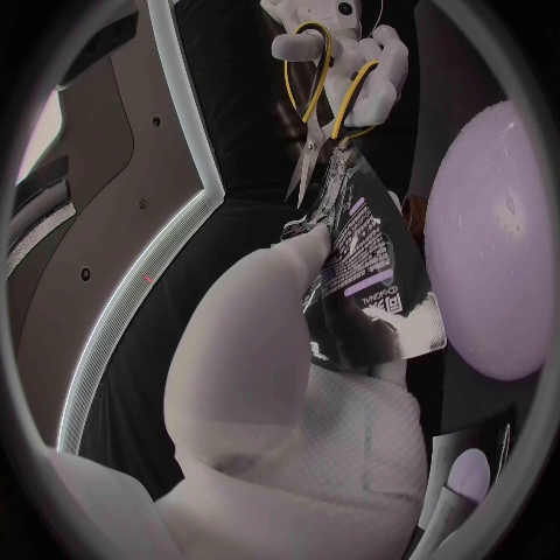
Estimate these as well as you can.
sensor-to-spot at pixel column 211, row 251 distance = 115.3 centimeters
the spot at pixel column 259, row 194 camera distance = 136.1 centimeters
the spot at pixel column 151, row 370 camera distance = 72.0 centimeters
farthest of the spot at pixel column 148, row 281 and the spot at pixel column 419, row 226 = the spot at pixel column 148, row 281
3D dist the spot at pixel column 211, row 251 to the spot at pixel column 257, row 130 = 86.1 centimeters
